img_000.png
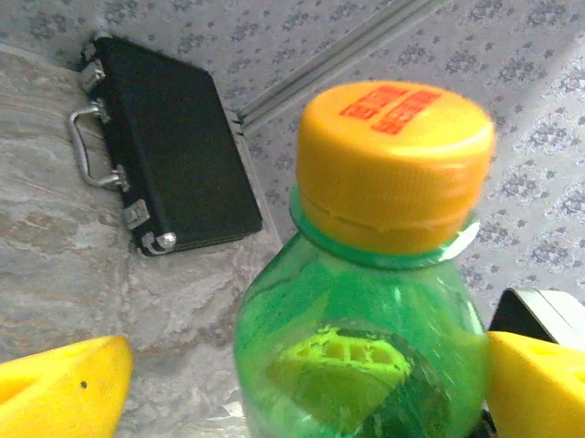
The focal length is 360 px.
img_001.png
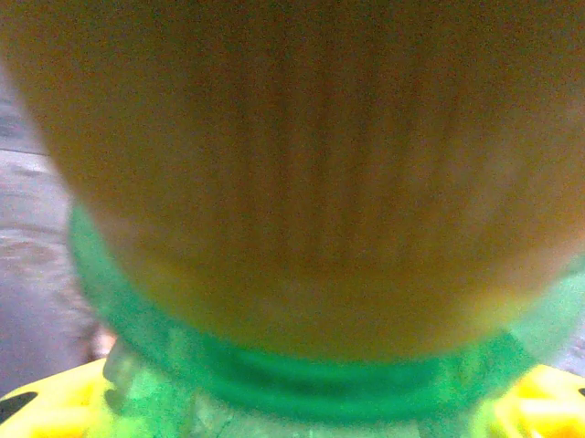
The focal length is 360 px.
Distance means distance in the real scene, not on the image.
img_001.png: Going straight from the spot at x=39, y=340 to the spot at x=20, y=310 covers 0.040 metres.
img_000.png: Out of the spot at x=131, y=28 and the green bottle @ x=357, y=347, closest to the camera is the green bottle @ x=357, y=347.
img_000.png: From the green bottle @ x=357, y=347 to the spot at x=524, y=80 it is 0.648 metres.
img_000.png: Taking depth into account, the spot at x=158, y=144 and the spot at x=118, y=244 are 0.136 metres apart.
